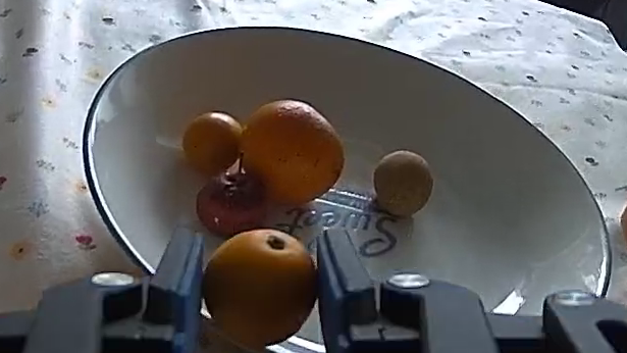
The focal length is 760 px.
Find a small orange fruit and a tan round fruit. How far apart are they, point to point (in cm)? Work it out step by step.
Small orange fruit: at (292, 148), depth: about 28.1 cm
Tan round fruit: at (405, 180), depth: about 30.4 cm
Offset in the image plane: about 5.0 cm
Depth offset = 30.4 - 28.1 = 2.3 cm
Total distance = sqrt(offset in the image plane^2 + depth offset^2) = sqrt(5.0^2 + 2.3^2) = 5.5 cm
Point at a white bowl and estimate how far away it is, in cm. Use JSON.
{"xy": [513, 225], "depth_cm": 30.3}
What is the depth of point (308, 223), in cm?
29.5
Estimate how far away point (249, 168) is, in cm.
28.3
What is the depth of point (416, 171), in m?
0.304
